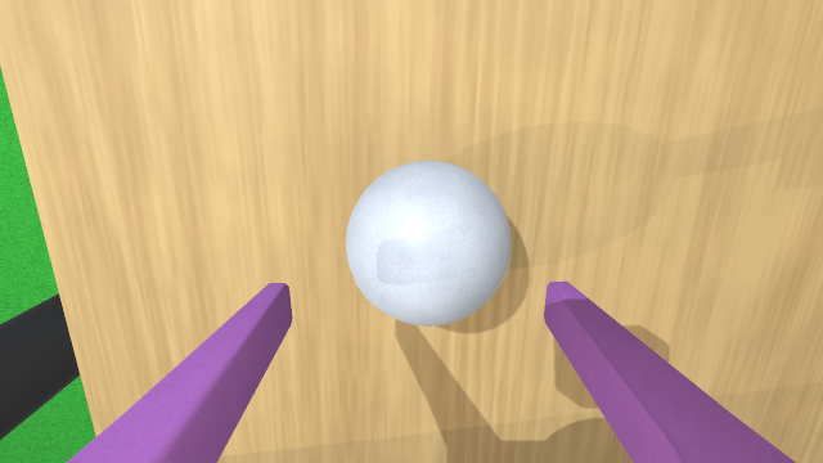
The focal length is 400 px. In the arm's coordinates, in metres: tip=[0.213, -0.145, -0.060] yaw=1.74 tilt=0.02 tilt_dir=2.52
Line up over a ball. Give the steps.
Ball: at (428, 243)
Going straight down, the gripper lands at: (416, 283)
Gap right in the picture: about 0.004 m
Gap up in the picture: about 0.015 m
Picture right, in the arm's axes = (cos(yaw), sin(yaw)) = (cos(1.74), sin(1.74)) = (-0.168, 0.986)
Picture up, in the arm's axes = (-sin(yaw), cos(yaw)) = (-0.986, -0.168)
Move = gap right * picture right + gap up * picture up = 0.004 * (-0.168, 0.986) + 0.015 * (-0.986, -0.168) = (-0.015, 0.001) m
New position = tip + move = (0.213, -0.145) + (-0.015, 0.001) = (0.198, -0.144) m
Length of the move = sqrt((-0.015)^2 + 0.001^2) = 0.015 m
Already lined up (within 0.02 m)? 0.015 < 0.02, so yes
